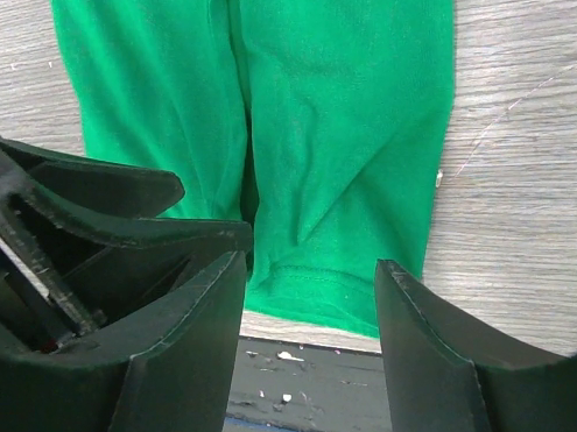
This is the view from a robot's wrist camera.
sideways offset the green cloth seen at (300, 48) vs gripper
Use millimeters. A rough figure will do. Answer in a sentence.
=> That's 6 millimeters left.
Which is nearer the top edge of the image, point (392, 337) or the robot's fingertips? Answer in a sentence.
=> The robot's fingertips are closer to the top edge than point (392, 337).
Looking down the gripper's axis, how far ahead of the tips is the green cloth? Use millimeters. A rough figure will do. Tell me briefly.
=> Approx. 119 millimeters.
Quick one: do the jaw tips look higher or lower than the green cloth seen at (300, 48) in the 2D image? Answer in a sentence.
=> The jaw tips are lower in the 2D image.
